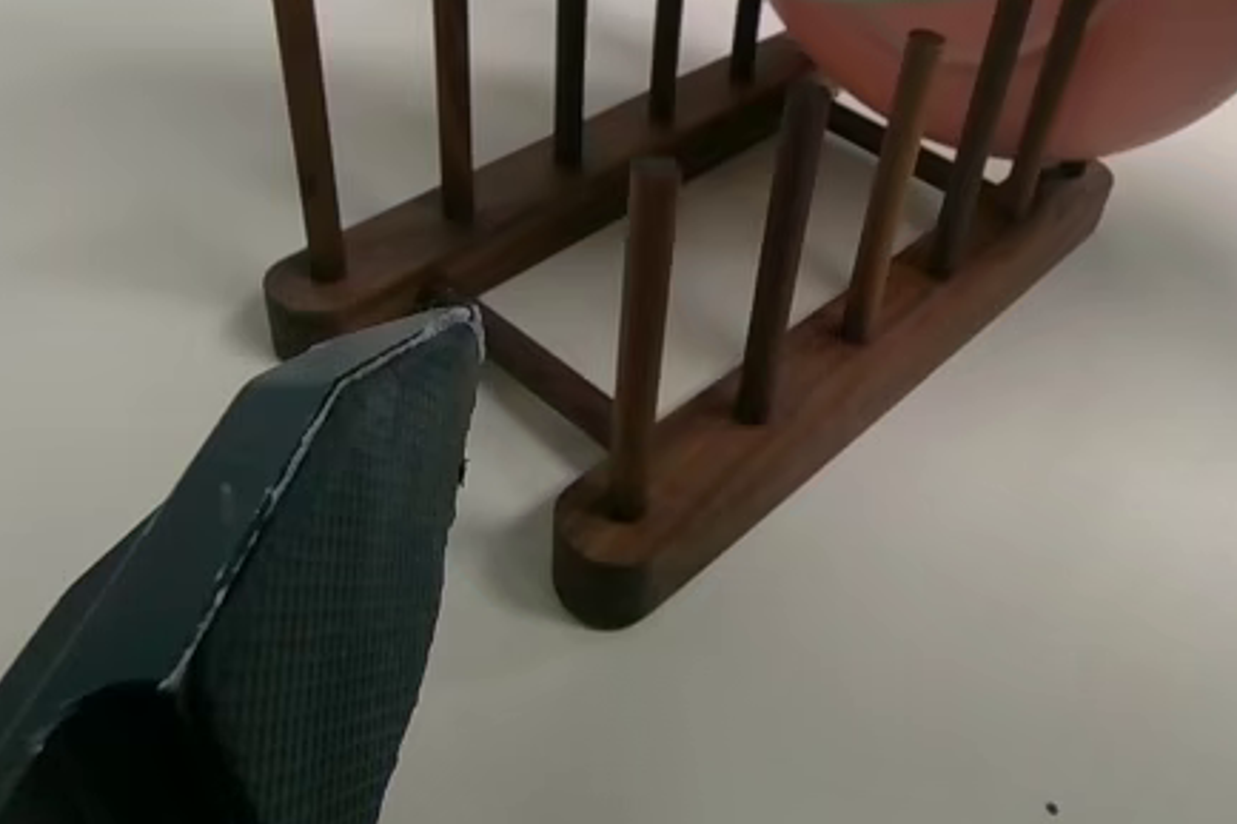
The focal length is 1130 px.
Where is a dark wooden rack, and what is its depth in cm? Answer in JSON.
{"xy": [688, 477], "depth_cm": 22.2}
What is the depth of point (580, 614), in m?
0.212
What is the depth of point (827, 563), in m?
0.232
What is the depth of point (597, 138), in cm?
31.6
